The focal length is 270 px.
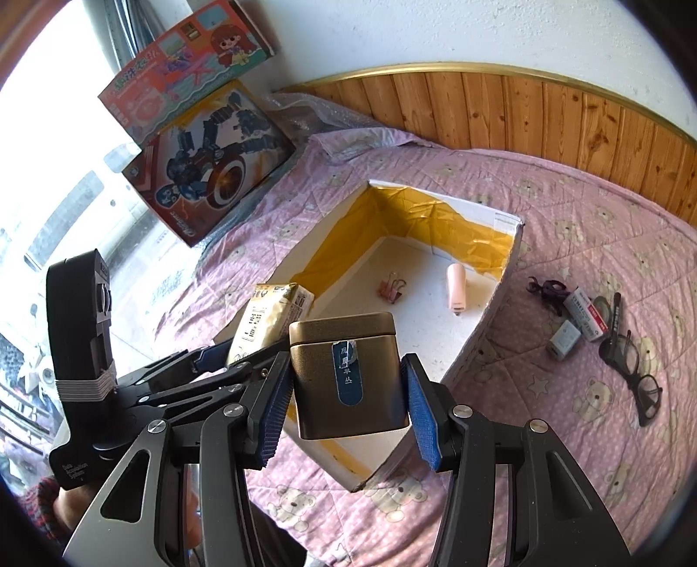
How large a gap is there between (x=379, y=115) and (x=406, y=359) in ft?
2.402

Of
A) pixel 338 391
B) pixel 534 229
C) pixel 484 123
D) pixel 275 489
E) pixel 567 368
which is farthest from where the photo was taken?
pixel 484 123

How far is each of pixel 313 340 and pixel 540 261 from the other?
1.262 feet

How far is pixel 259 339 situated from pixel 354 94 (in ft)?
2.413

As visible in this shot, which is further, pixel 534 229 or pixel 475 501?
pixel 534 229

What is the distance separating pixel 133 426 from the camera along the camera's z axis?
0.255 ft

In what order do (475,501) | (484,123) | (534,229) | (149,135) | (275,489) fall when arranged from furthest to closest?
1. (149,135)
2. (484,123)
3. (534,229)
4. (275,489)
5. (475,501)

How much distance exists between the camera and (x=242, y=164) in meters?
0.683

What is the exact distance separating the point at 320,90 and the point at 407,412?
85.9cm

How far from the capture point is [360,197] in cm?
36.9

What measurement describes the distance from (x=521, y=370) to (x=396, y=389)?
25.0cm

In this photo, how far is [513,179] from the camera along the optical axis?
1.465 ft

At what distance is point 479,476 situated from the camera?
1.85 inches

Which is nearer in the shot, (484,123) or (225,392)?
(225,392)

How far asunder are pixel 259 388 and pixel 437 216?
32.0 cm

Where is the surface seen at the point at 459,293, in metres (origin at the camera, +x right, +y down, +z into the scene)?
(0.144, 0.006, 0.317)

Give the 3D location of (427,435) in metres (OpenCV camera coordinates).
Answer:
(0.026, 0.047, 0.075)

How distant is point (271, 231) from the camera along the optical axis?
1.914ft

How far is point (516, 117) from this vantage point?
0.407 meters

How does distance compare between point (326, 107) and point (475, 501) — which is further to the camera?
point (326, 107)

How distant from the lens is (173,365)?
0.158 metres

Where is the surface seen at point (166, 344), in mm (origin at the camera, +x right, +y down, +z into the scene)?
(-387, 120, 480)

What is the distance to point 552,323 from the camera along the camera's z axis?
0.272 metres
